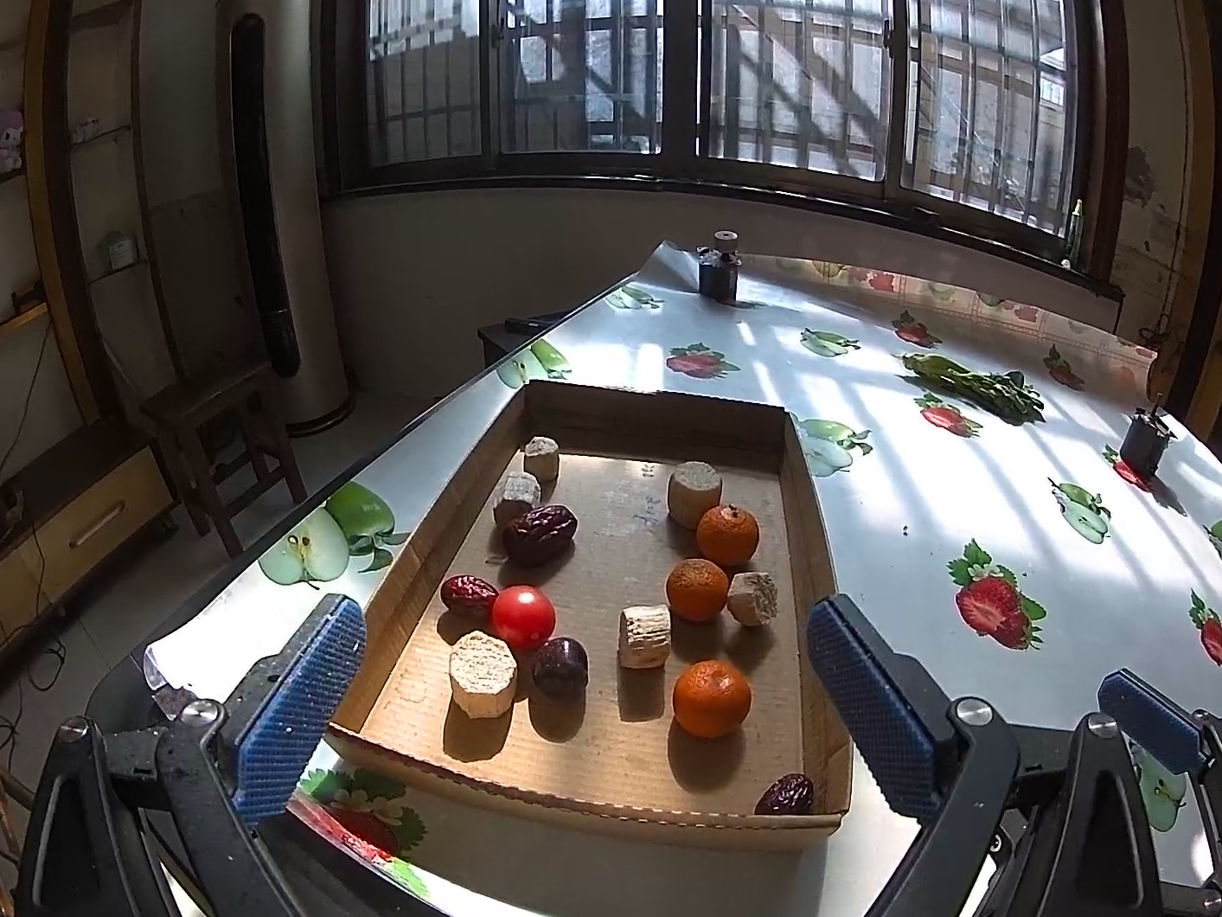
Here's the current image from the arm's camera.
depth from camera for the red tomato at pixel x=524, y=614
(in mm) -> Roughly 227 millimeters.
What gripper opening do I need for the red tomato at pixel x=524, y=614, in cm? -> Best guess: 2.9 centimeters.
